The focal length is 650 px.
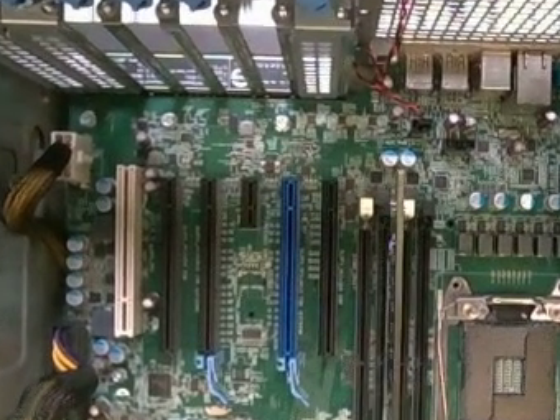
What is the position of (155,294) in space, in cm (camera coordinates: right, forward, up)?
(-6.3, 33.9, -4.4)

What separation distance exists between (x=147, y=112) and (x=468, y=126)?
16.5 cm

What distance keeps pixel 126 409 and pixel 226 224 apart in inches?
4.32

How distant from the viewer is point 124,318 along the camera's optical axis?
12.99 inches

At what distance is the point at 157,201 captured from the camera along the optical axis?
1.124 feet

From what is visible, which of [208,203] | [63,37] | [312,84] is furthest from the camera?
[208,203]

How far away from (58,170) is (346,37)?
134 mm

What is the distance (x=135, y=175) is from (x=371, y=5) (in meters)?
0.149

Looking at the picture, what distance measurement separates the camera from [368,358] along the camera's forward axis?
12.99 inches

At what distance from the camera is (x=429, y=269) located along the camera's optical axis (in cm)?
32.7

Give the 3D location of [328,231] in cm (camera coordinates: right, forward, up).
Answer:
(2.5, 32.9, -1.1)

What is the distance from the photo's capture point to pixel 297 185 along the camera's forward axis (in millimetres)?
333

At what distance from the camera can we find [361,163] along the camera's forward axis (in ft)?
1.109

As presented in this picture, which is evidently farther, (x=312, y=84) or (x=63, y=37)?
(x=312, y=84)

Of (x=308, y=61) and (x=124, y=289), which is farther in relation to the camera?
(x=124, y=289)

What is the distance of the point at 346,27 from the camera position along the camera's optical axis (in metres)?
0.232

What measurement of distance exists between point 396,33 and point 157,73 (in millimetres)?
109

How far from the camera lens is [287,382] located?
335mm

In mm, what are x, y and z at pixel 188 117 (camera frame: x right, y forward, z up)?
(-47, 347, 47)

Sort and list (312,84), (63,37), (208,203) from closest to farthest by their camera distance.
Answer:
(63,37)
(312,84)
(208,203)

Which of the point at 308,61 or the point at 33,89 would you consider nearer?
the point at 308,61

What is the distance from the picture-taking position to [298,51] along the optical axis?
25.8cm

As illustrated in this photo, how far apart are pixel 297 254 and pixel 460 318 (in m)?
0.091
